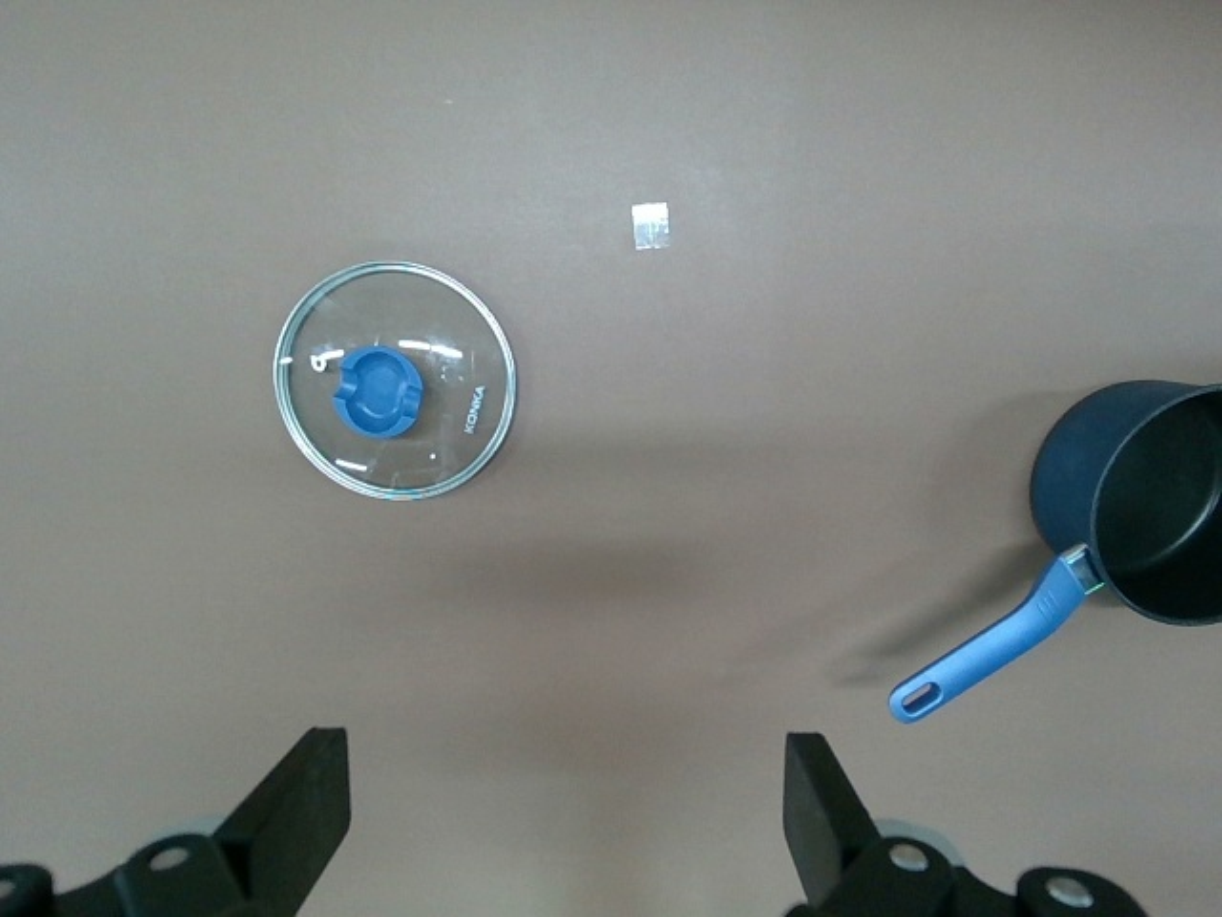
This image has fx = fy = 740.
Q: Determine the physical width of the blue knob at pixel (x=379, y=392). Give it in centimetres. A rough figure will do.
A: Roughly 5 cm
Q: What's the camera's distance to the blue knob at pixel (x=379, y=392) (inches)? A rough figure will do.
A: Roughly 20 in
